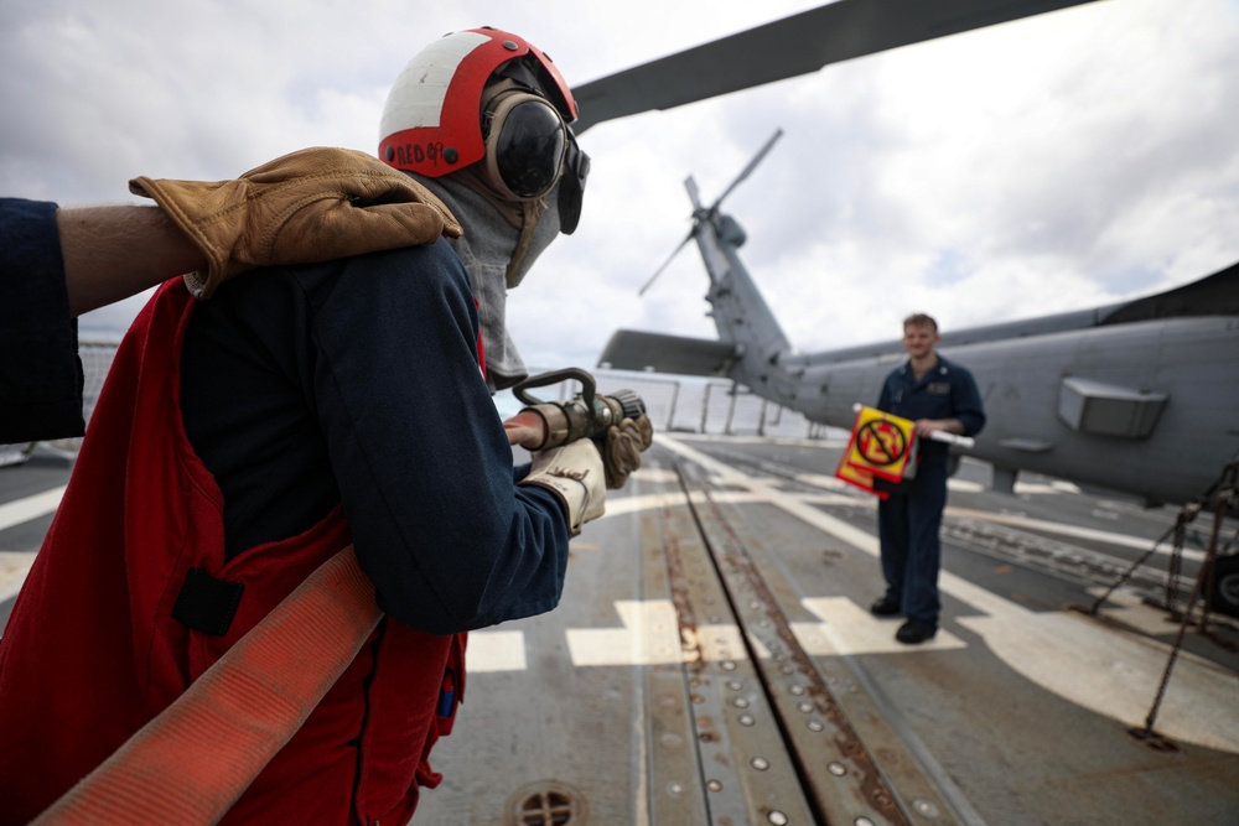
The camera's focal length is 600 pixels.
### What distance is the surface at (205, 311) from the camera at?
around 0.512 m

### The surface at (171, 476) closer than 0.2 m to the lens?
no

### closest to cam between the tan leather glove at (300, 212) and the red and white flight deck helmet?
the tan leather glove

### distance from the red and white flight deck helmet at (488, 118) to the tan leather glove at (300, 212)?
around 0.286 m

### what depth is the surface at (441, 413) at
around 0.503 m

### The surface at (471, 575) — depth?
around 0.511 m

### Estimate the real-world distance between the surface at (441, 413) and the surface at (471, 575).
around 0.140 m

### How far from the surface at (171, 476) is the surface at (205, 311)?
around 0.141 m

